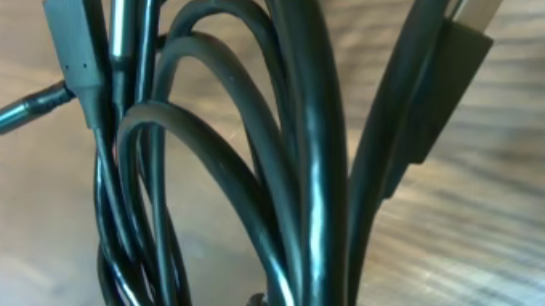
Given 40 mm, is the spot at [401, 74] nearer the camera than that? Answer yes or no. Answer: no
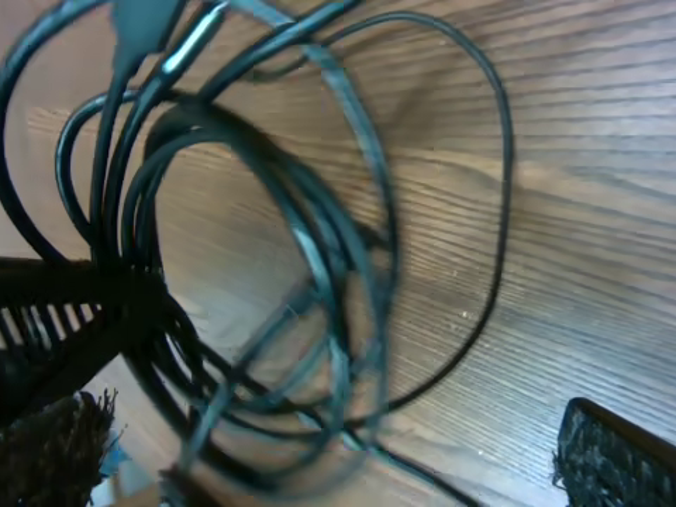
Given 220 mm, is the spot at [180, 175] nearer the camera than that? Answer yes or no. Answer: no
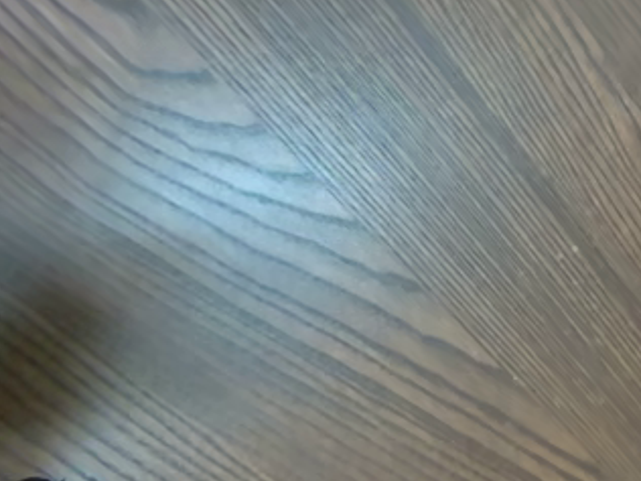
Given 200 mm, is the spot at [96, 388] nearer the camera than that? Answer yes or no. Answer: no
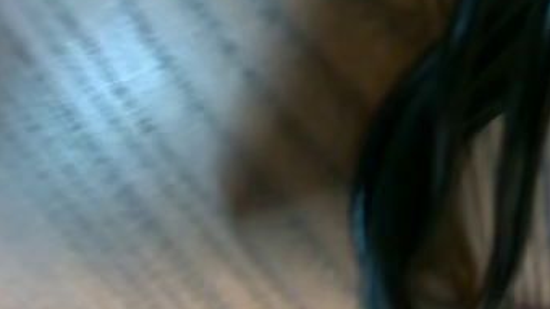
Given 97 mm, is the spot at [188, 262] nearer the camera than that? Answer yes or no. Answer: no
